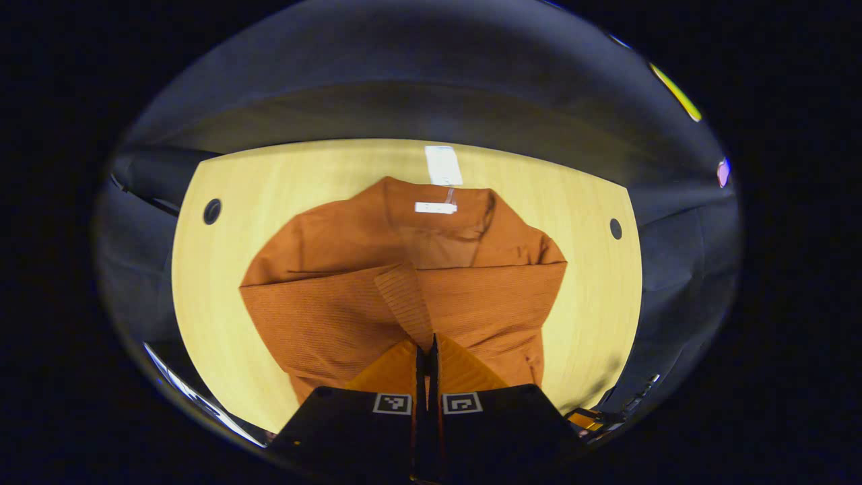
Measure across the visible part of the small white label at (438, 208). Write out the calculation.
Real size ≈ 6.2 cm
Opposite edges: (415, 207), (456, 209)
Size in the image = √((456 − 415)² + (209 − 207)²) = 41 px
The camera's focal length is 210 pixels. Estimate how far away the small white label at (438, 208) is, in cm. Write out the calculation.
Distance = focal length × real size / size in the image = 210 × 6.2 / 41 = 31.8 cm
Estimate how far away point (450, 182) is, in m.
0.324
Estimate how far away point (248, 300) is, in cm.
22.7
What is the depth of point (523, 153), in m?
0.338
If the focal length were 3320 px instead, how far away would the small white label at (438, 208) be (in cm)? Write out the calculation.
Distance = focal length × real size / size in the image = 3320 × 6.2 / 41 = 502.0 cm
